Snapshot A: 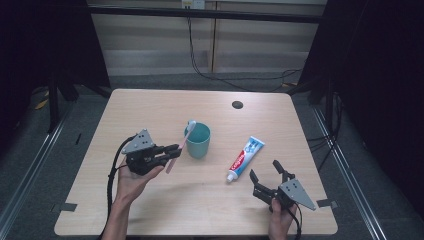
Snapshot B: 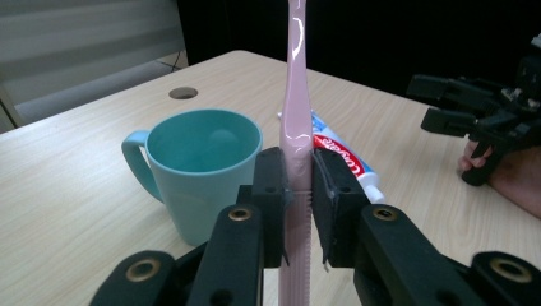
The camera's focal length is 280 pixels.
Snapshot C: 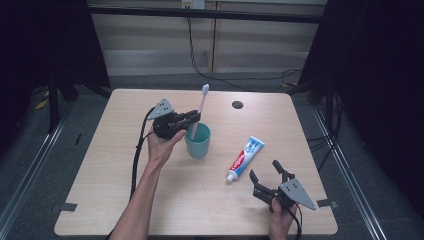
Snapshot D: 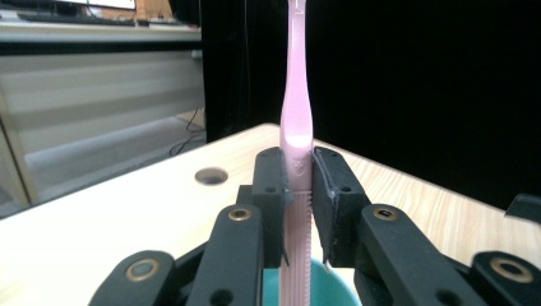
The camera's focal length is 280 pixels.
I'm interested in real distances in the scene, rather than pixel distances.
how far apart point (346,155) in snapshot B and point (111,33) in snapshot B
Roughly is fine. roughly 147 centimeters
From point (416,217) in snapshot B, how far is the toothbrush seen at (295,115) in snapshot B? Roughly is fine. roughly 25 centimeters
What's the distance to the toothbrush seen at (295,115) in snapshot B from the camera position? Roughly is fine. roughly 10 centimeters
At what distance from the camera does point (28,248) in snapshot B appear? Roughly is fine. roughly 24 centimeters
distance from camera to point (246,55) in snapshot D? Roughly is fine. roughly 136 centimeters
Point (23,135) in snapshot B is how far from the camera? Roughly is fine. roughly 36 centimeters
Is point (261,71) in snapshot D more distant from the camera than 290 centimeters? nope
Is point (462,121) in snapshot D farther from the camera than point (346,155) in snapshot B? yep
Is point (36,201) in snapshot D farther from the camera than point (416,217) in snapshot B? yep
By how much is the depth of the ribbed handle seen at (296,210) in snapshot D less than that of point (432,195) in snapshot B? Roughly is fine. 22 centimeters
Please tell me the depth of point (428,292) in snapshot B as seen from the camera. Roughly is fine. roughly 5 centimeters
